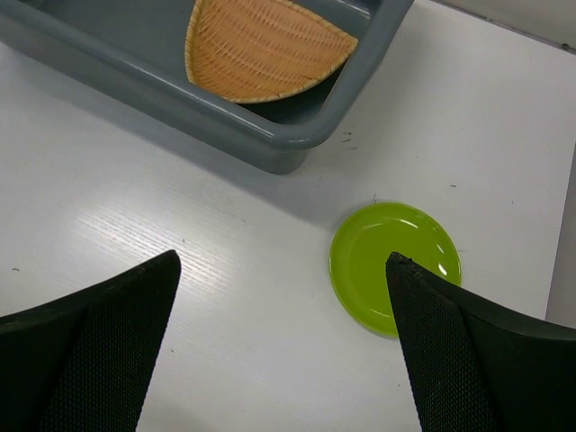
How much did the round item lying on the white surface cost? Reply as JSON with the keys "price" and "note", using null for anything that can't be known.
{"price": null, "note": "The photo can't show what it cost."}

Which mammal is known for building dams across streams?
The beaver

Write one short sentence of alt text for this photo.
A green plate lies on a white surface near a grey bin holding a tan woven item, with two dark gripper fingers in front.

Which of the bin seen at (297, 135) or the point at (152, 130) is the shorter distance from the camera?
The bin seen at (297, 135)

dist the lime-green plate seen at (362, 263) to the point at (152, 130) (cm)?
~30.4 cm

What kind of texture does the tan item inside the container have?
A woven, basket-like texture

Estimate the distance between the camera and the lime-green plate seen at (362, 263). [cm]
~40.0 cm

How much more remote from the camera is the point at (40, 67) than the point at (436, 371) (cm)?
~36.3 cm

